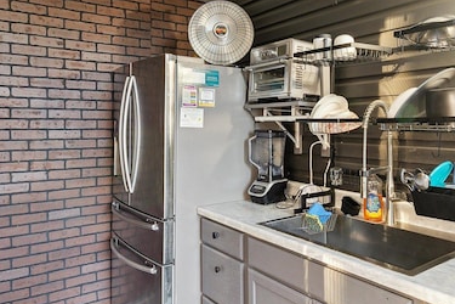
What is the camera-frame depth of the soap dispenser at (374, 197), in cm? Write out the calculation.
Edge pixels: (373, 173), (373, 221)
Real span parallel to the image plane ≈ 25.8 cm
Span in the image = 221 − 173 = 48 px
Focal length ≈ 390 px
Depth = focal length × real span ÷ span in the image = 390 × 25.8 ÷ 48 = 209.6 cm
